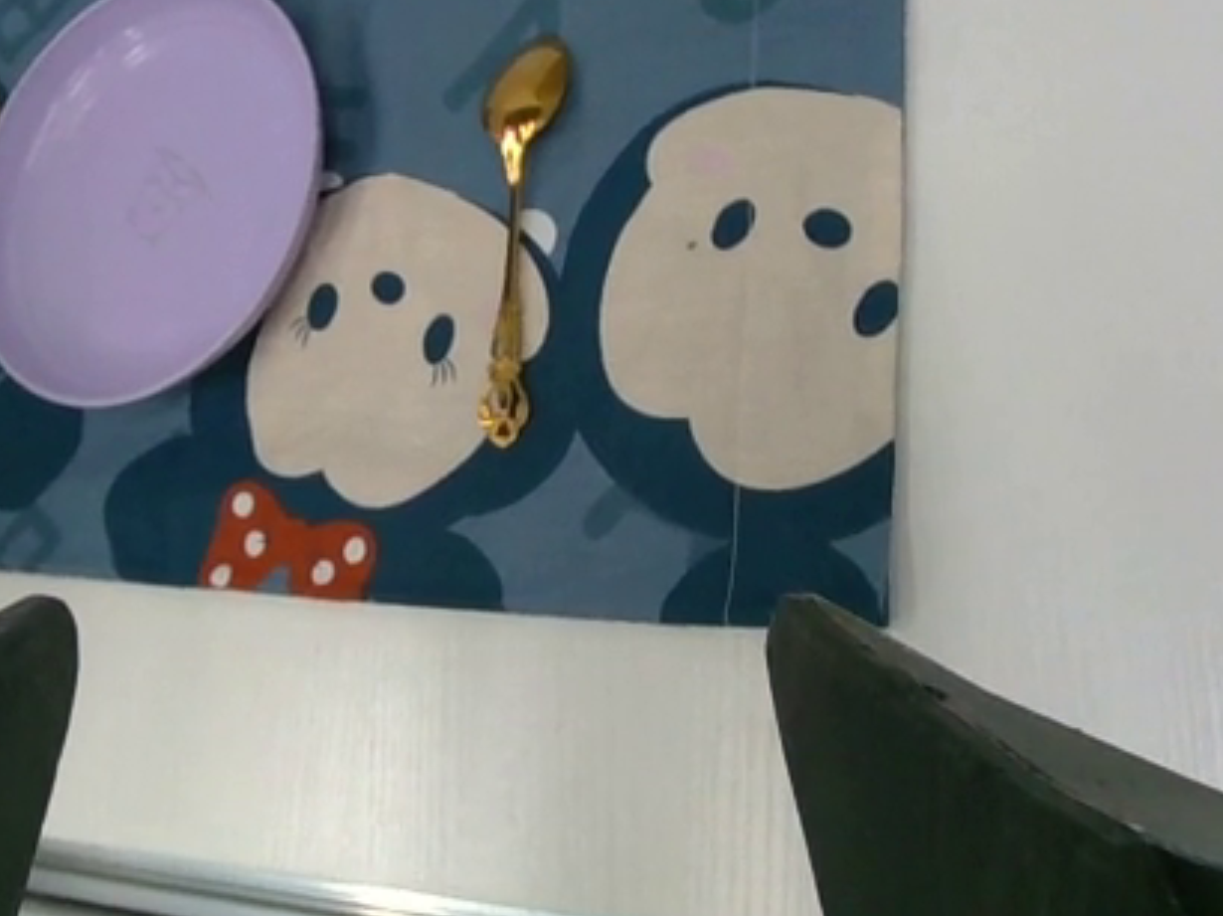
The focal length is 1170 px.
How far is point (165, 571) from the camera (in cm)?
48.2
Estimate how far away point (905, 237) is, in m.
0.37
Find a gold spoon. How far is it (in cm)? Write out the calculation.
Location: (529, 91)
Endpoints: (486, 432), (532, 44)
Apparent size = sqrt((532 - 486)^2 + (432 - 44)^2) = 391 px
Actual size ≈ 15.3 cm
Depth = focal length * actual size / apparent size = 1170 * 15.3 / 391 = 45.8 cm
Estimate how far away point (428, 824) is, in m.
0.41
